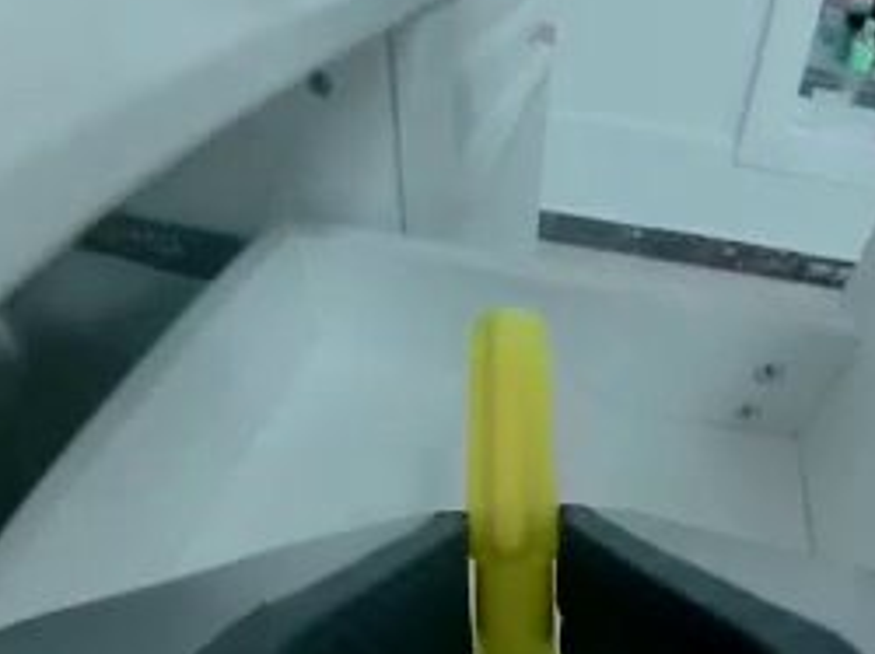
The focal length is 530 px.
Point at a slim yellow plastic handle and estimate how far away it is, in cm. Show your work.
Pixel: (512, 445)
Opposite edges: (467, 503), (554, 501)
Apparent size = sqrt((554 - 467)^2 + (503 - 501)^2) = 87 px
Actual size ≈ 1.9 cm
Depth = focal length * actual size / apparent size = 530 * 1.9 / 87 = 11.6 cm
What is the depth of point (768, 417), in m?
0.26
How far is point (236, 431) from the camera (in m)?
0.23
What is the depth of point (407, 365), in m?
0.29
